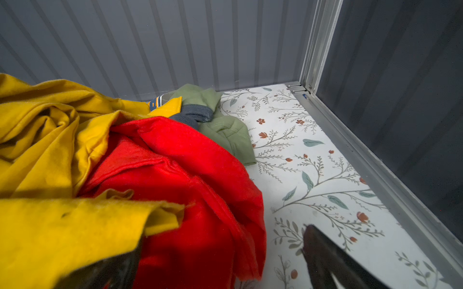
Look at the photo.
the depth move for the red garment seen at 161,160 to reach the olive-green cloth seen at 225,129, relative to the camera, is farther
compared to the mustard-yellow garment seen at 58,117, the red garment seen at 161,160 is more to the right in this shot.
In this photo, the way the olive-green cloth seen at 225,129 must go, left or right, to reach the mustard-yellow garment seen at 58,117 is left.
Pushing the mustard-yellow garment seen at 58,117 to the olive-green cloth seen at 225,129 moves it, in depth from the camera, farther
